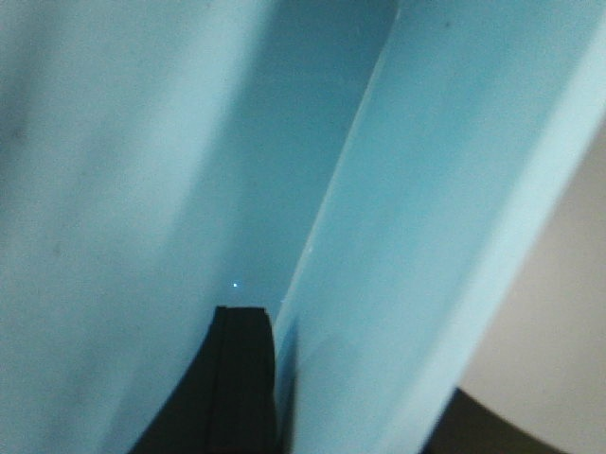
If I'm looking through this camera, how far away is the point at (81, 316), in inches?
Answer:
Somewhere near 6.6 inches.
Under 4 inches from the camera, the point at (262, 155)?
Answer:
No.
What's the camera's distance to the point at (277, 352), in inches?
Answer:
About 5.3 inches from the camera.
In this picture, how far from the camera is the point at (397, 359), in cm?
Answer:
I'd say 7.2 centimeters.
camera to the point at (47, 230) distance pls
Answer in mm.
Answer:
Close to 164 millimeters.
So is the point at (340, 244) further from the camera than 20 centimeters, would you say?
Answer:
No.
